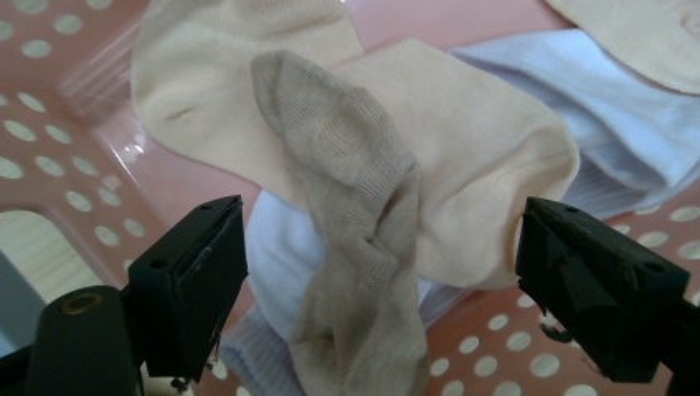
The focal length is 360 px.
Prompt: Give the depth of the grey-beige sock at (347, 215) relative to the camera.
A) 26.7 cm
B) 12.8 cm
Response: B

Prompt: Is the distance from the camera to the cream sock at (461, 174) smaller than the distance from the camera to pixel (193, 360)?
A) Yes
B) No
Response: B

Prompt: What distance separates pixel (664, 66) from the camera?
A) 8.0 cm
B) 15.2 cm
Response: B

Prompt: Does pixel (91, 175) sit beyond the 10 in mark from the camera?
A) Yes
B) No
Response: B

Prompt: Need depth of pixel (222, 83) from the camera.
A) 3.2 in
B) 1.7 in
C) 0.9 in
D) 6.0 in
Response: D

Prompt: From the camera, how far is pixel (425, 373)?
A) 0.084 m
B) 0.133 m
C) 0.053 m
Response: B

